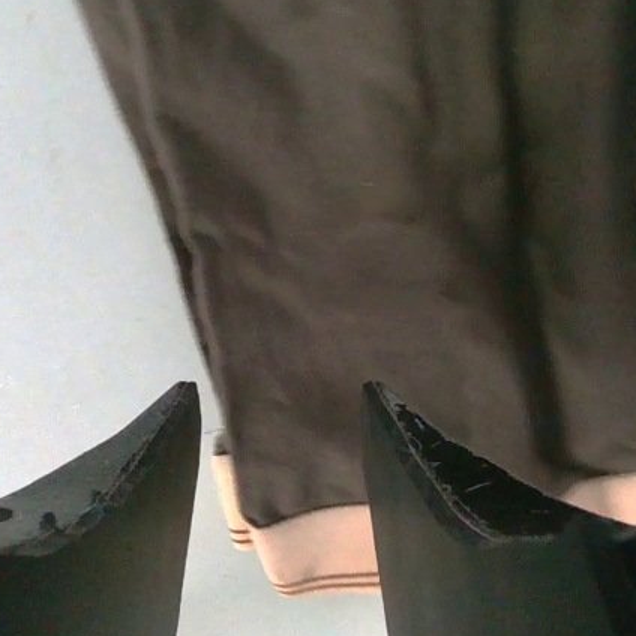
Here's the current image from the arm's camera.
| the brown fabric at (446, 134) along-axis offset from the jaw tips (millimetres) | 50 |
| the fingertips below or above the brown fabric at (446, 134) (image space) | below |
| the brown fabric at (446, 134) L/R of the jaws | right |
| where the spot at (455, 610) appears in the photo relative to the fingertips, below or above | below |
